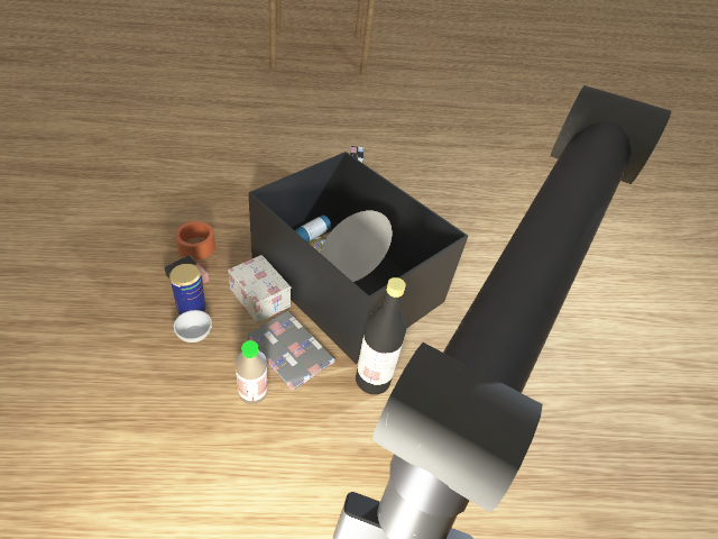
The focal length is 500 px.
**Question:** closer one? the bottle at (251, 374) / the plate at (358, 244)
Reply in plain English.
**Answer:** Of the bottle at (251, 374) and the plate at (358, 244), the one in front from the camera's view is the bottle.

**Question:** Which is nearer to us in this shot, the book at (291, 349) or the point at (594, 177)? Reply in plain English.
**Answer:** When the book at (291, 349) and the point at (594, 177) are compared by distance to the camera, the closer is the point at (594, 177).

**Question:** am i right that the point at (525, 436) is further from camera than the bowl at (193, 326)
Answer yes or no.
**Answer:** no

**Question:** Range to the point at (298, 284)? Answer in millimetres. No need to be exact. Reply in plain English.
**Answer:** The distance between the lens and the point at (298, 284) is 1133 millimetres.

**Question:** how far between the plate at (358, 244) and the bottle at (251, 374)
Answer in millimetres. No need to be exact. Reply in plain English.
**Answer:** The straight-line distance between the plate at (358, 244) and the bottle at (251, 374) is 438 millimetres.

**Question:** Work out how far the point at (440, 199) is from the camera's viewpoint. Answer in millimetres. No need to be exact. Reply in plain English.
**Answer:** Along the camera's viewing axis, the point at (440, 199) is 1553 millimetres out.

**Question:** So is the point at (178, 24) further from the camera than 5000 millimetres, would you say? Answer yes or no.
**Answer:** no

